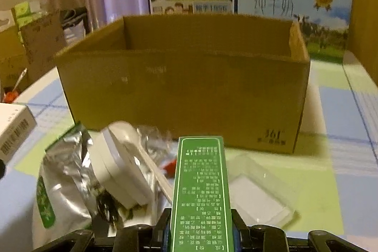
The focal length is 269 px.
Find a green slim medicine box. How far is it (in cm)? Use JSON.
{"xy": [201, 207], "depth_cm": 12.1}
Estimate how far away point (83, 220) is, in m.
0.22
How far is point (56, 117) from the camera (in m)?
0.44
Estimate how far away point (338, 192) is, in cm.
28.6
